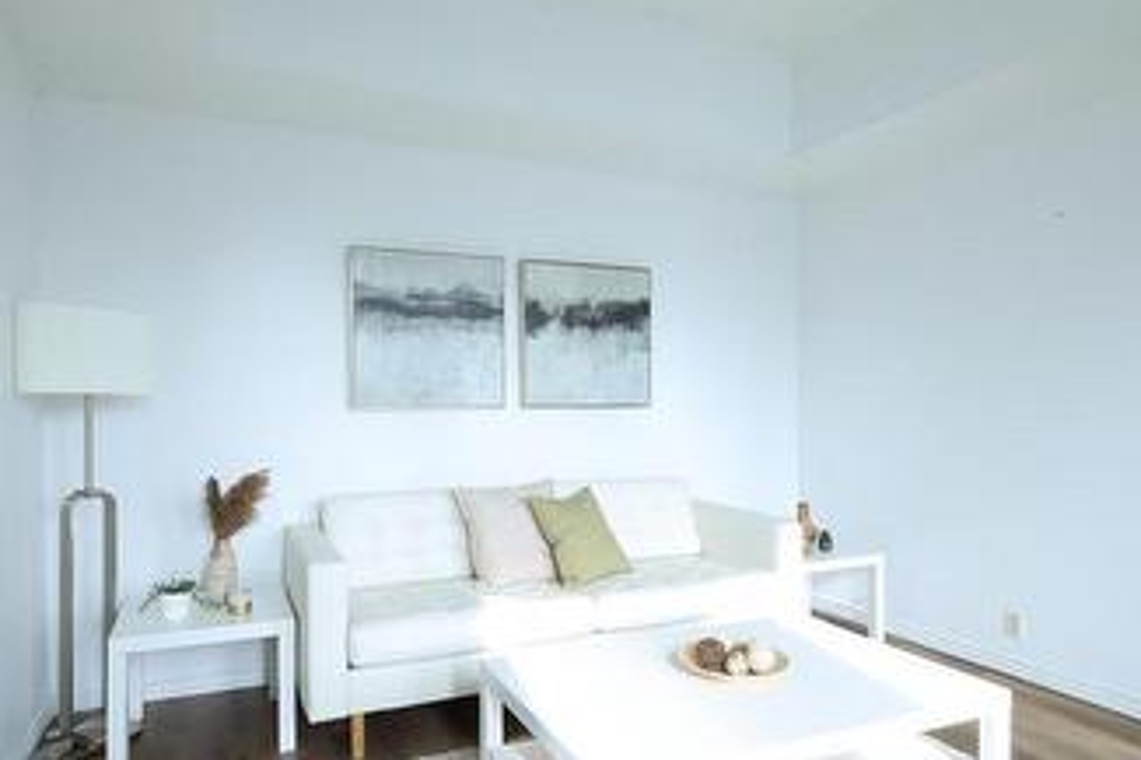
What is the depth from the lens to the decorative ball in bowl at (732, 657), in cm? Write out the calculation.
Opposite edges: (676, 654), (787, 665)
True size across the view: about 29.6 cm
Apparent size = sqrt((787 - 676)^2 + (665 - 654)^2) = 112 px
Focal length: about 730 px
Depth = focal length * true size / apparent size = 730 * 29.6 / 112 = 192.9 cm
